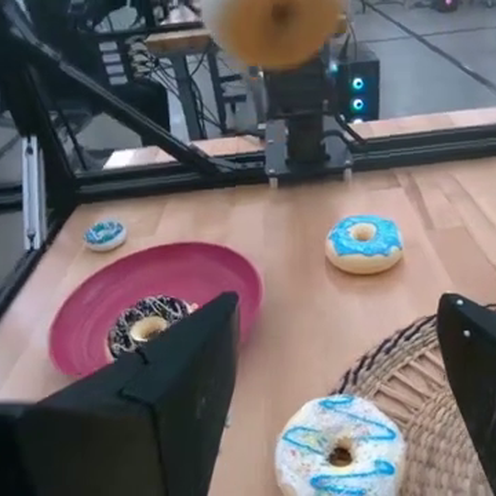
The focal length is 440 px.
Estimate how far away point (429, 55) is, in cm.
408.5
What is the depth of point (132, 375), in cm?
6.6
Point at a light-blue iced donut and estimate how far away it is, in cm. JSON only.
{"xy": [364, 244], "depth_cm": 47.0}
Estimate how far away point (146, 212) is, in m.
0.636
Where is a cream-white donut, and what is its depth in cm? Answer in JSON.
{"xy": [335, 441], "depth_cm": 29.2}
